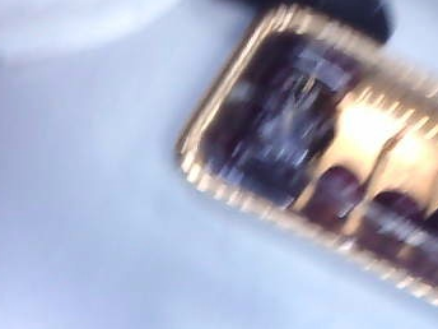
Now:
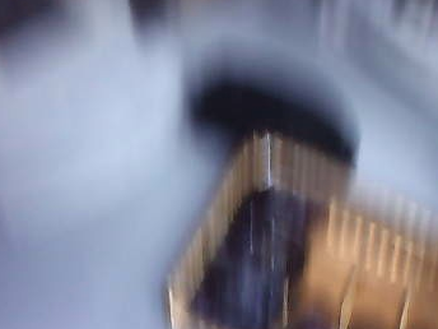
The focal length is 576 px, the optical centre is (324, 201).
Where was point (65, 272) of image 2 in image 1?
[68, 115]
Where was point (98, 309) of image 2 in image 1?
[105, 157]
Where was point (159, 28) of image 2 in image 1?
out of view
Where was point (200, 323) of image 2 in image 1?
[218, 176]
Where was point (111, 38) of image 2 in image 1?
out of view
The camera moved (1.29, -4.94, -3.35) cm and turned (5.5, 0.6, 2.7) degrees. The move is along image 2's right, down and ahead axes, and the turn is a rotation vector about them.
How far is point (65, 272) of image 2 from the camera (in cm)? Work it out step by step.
Match in image 1: (68, 115)
Lens distortion: small
Corrected for the turn = (68, 115) rotated by (-5.5, -0.6, -2.7) degrees = (61, 183)
Disparity in y = 183 - 272 = -89 px
Pixels from centre = 183 - 201 = -18 px
Depth = (focal length × move down - pixels from centre × move ahead) / disparity = (576 × (-4.94) - (-18) × (-3.35)) / (-89) = (-2845.44 - 60.3) / (-89) = -2905.74 / (-89) = 32.6 cm
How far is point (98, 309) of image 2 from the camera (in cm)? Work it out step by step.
Match in image 1: (105, 157)
Lens distortion: small
Corrected for the turn = (105, 157) rotated by (-5.5, -0.6, -2.7) degrees = (98, 223)
Disparity in y = 223 - 309 = -86 px
Pixels from centre = 223 - 201 = 22 px
Depth = (focal length × move down - pixels from centre × move ahead) / disparity = (576 × (-4.94) - 22 × (-3.35)) / (-86) = (-2845.44 - (-73.7)) / (-86) = -2771.74 / (-86) = 32.2 cm
